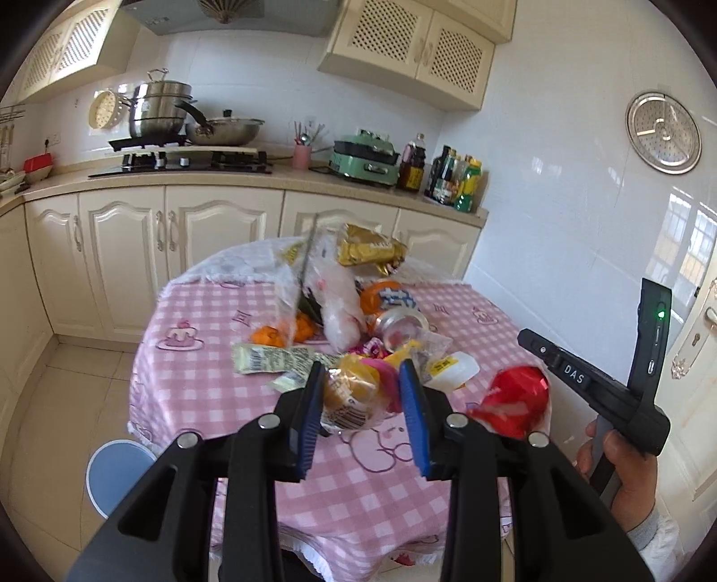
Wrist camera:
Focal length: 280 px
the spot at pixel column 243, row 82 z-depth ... 94.4 centimeters.
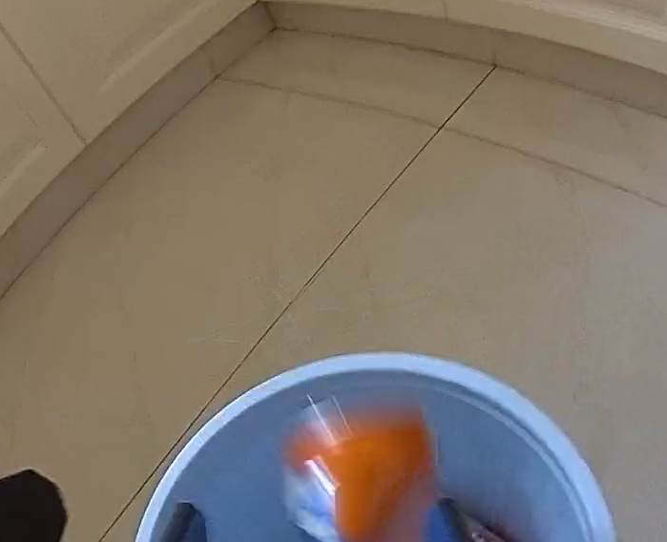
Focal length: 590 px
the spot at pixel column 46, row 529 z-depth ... 10.3 centimeters.
